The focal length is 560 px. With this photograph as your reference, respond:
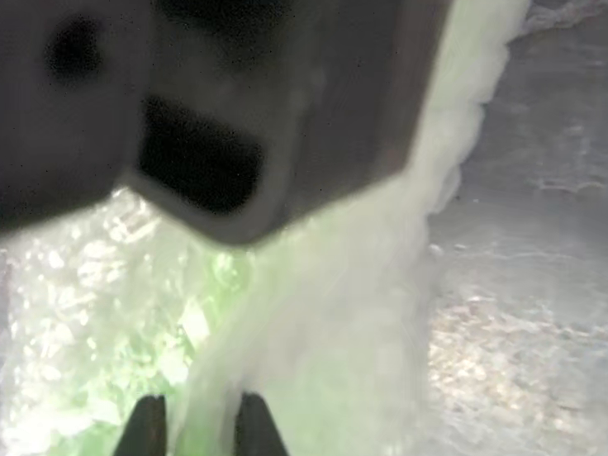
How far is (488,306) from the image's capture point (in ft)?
0.533

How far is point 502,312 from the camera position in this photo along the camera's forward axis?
16.2 cm

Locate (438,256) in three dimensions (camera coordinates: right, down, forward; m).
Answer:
(0.034, 0.005, 0.161)

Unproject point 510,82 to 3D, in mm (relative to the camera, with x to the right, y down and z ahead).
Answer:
(49, -34, 145)

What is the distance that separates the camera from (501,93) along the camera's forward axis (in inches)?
5.76

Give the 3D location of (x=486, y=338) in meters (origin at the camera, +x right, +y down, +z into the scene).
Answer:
(0.045, 0.025, 0.165)

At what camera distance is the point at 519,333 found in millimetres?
163

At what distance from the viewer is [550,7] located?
13.9 cm

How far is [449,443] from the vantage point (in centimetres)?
17.6

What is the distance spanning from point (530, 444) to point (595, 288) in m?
0.043

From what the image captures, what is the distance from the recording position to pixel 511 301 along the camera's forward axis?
161 mm

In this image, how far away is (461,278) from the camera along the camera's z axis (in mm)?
162

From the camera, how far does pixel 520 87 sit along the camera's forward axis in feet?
0.476
